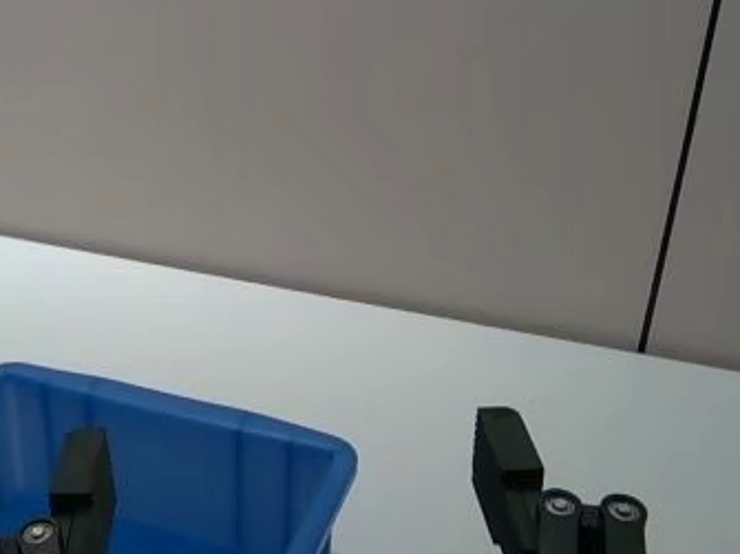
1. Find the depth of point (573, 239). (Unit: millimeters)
Somewhere near 572 mm.
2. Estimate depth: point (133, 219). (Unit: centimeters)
The camera is 64.7 cm from point (133, 219).
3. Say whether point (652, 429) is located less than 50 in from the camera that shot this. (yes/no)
yes
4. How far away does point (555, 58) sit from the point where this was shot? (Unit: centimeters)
About 52.6 cm.
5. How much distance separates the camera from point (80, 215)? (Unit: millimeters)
657 mm.
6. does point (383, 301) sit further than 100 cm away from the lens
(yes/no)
no
